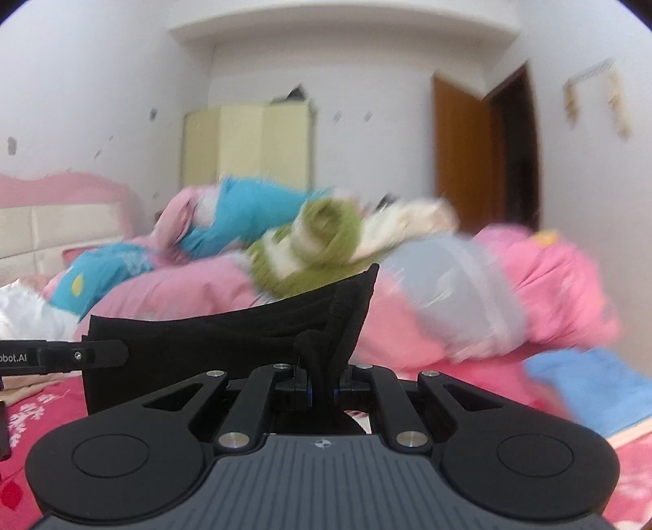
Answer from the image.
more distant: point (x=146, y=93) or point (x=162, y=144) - point (x=162, y=144)
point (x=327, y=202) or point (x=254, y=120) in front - point (x=327, y=202)
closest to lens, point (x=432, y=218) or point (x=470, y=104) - point (x=432, y=218)
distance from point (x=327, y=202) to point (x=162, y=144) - 1.77 m
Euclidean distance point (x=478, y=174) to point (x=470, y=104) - 0.65 m
